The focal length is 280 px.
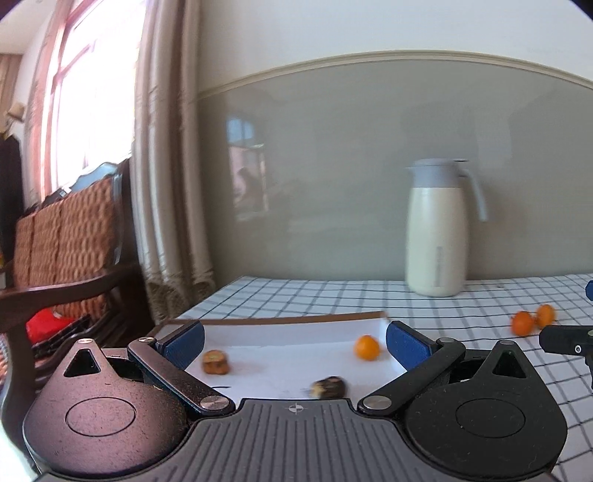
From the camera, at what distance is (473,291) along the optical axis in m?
0.500

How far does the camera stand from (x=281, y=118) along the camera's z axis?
64.9cm

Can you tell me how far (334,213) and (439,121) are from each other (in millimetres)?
346

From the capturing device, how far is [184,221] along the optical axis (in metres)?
0.696

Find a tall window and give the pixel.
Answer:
(85,96)

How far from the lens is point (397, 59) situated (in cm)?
52.2

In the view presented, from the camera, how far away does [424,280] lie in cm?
50.7

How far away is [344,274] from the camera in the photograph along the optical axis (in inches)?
26.77

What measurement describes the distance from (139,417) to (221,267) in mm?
764

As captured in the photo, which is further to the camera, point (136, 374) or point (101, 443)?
point (136, 374)

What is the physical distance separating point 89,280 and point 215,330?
44.6cm

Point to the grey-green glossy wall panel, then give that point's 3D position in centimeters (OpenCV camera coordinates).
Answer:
(333, 167), at (9.1, -21.3, 63.6)

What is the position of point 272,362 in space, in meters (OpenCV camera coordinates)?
(-0.030, 0.140, 0.349)

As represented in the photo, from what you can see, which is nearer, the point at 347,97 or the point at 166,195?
the point at 347,97

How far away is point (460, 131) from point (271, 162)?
0.481 metres

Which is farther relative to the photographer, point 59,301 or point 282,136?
point 282,136

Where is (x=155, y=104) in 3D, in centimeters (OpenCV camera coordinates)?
(-37.0, -40.1, 58.4)

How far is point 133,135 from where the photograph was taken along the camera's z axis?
62.6cm

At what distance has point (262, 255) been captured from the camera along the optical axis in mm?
742

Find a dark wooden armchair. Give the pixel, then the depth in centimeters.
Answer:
[74,237], 79.2 centimeters

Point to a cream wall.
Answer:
(370,26)
